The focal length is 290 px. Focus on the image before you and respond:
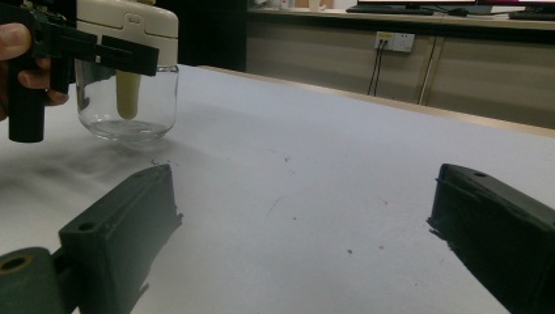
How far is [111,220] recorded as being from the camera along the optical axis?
61 millimetres

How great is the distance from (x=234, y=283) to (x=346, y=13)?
1.487 metres

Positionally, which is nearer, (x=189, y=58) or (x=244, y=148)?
(x=244, y=148)

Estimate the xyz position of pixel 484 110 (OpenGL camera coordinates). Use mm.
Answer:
(965, 214, -1309)

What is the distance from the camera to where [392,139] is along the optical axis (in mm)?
332

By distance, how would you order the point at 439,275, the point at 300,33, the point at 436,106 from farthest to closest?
the point at 300,33
the point at 436,106
the point at 439,275

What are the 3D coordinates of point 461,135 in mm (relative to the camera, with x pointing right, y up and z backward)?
(226, 26, -346)

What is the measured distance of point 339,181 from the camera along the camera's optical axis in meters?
0.256

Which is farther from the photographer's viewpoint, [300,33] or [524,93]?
[300,33]

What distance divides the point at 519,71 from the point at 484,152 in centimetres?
123.3

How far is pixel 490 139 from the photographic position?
13.33 inches

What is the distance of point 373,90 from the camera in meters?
1.516

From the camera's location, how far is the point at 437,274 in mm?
171

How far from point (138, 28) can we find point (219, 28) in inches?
44.95

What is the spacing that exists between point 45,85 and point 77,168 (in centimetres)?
7.9

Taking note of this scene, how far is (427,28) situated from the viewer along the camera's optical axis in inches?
50.59

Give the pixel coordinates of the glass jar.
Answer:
(126,107)

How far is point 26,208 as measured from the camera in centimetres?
22.0
